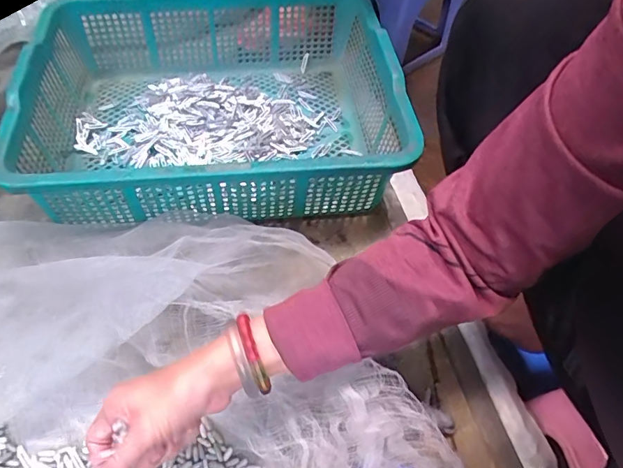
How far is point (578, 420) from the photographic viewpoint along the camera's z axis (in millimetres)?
499

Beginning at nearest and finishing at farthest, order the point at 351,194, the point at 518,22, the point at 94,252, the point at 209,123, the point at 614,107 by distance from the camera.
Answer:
the point at 614,107
the point at 518,22
the point at 94,252
the point at 351,194
the point at 209,123

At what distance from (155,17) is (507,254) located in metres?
0.609

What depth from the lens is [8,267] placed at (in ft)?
1.543

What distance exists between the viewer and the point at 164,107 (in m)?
0.659

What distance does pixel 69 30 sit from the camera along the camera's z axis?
2.053 feet

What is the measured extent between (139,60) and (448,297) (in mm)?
633

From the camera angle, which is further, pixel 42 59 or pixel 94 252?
pixel 42 59

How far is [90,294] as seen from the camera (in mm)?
442

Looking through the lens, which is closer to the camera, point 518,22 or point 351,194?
point 518,22

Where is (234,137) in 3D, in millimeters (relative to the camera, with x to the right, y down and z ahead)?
(-112, -138, 642)

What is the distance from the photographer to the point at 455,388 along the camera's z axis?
19.00 inches

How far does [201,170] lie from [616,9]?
1.159 ft

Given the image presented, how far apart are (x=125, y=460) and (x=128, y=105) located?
0.548 meters

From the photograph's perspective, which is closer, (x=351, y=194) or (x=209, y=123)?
(x=351, y=194)

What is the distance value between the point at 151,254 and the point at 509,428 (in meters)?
0.419

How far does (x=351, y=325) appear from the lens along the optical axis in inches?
13.31

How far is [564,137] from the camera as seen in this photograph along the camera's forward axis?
267 mm

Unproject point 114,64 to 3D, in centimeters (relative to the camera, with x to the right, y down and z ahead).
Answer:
(-31.2, -26.7, 69.7)

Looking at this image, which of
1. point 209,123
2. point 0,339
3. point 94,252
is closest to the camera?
point 0,339

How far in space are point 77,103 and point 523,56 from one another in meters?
0.609

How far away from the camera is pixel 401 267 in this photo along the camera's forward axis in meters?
0.333

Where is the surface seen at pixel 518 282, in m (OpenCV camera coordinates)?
(0.150, 0.036, 0.338)
